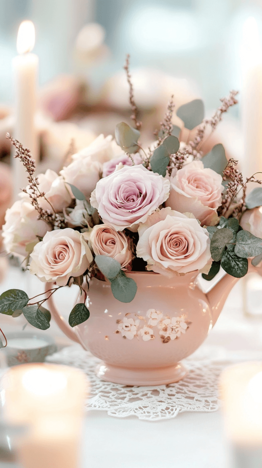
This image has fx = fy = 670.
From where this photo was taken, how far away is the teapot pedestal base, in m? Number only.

0.668

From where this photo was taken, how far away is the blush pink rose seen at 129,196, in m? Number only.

0.611

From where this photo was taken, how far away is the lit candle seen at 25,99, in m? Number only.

0.805

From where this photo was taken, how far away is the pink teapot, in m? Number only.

0.638

